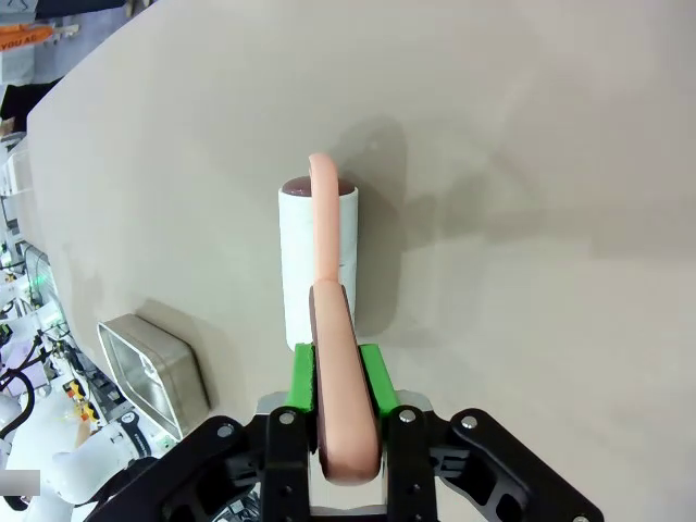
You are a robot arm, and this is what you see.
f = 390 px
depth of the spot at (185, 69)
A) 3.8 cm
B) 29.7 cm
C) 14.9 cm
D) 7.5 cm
B
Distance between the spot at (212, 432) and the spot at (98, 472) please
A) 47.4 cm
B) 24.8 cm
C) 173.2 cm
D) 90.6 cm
D
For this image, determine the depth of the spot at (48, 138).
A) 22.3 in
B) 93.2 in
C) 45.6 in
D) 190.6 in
A
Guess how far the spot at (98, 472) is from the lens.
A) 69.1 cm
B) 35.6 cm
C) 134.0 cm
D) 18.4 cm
A
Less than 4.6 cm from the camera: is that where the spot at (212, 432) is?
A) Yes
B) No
B
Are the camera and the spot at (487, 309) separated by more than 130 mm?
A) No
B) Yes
B
